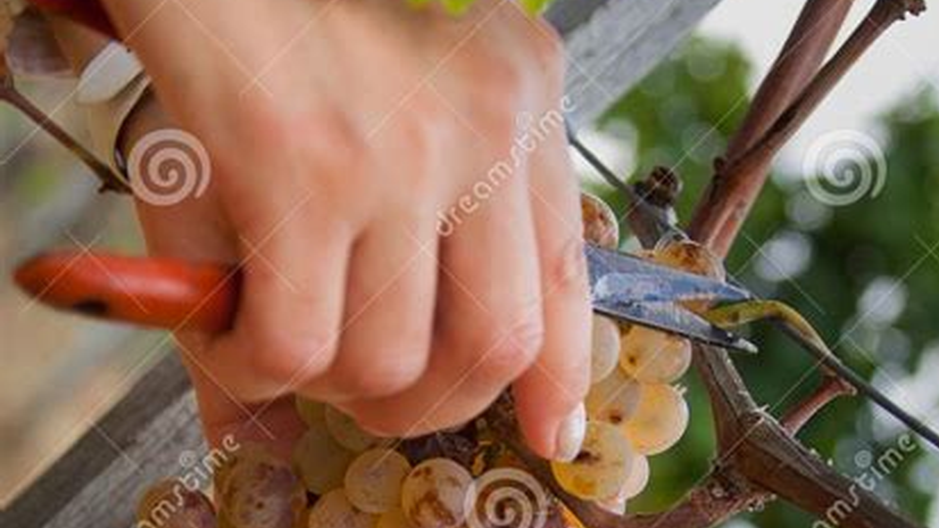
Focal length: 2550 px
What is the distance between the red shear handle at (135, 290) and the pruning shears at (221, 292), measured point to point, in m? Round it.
Around 0.03 m.
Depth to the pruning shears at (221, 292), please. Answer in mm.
Around 609 mm.
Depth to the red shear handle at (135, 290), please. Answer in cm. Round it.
Around 59 cm.
